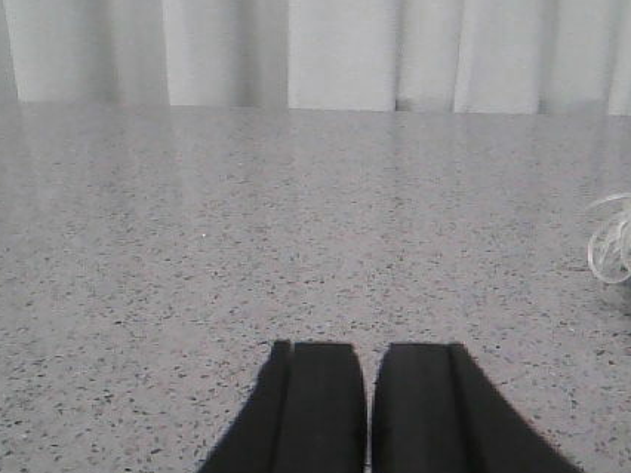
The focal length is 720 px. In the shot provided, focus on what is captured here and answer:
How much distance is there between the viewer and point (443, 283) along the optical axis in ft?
1.18

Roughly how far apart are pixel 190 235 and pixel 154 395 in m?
0.16

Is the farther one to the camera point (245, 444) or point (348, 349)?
point (348, 349)

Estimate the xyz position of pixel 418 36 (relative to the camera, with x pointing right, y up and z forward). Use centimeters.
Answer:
(10.0, 19.4, 69.5)

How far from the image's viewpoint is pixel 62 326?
13.06 inches

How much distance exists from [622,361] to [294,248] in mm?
186

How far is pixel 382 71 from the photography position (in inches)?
27.48

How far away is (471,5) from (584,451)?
0.50m

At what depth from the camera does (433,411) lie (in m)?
0.10

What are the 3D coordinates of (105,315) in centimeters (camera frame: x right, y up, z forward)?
(-9.5, -3.6, 34.0)

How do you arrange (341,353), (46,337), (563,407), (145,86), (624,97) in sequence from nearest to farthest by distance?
(341,353)
(563,407)
(46,337)
(624,97)
(145,86)

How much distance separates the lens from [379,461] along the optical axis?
0.09 m

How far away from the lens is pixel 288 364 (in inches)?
4.24

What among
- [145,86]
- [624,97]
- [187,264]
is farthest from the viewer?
[145,86]

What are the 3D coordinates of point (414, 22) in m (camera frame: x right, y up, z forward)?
(0.095, 0.205, 0.692)

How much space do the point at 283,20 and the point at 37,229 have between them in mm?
358

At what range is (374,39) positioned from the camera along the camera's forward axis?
68.6 centimetres

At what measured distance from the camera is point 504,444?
83 mm

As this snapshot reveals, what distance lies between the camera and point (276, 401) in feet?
0.32

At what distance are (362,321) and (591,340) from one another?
9.9cm

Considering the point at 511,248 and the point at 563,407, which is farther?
the point at 511,248

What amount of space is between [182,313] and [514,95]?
464 millimetres

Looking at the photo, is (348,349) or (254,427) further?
(348,349)
